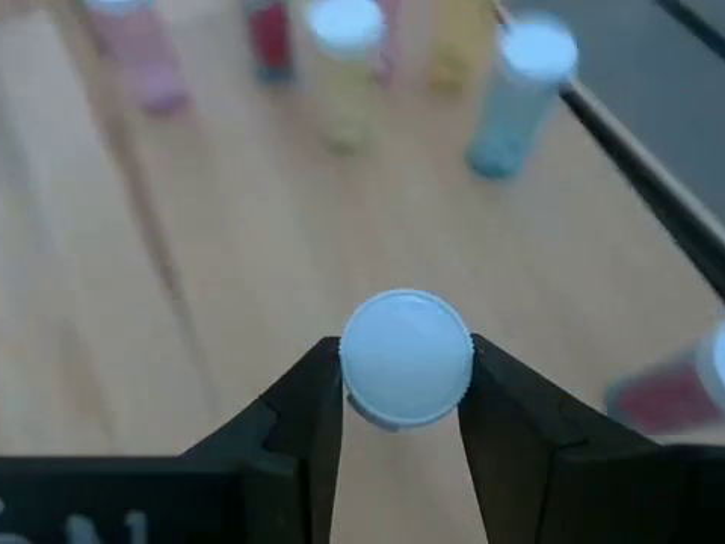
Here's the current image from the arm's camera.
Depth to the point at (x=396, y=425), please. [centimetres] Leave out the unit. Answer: 9.3
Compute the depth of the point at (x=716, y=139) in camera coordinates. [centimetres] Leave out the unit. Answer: 129.0
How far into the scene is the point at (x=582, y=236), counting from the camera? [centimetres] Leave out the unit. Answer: 20.8
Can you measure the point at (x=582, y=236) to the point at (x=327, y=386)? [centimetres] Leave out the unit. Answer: 16.2
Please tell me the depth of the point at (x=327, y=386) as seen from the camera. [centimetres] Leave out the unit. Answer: 8.3
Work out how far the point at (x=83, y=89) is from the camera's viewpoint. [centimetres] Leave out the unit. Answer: 30.0
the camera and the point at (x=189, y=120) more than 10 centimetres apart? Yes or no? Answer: Yes
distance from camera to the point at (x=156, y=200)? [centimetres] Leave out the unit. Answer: 21.5
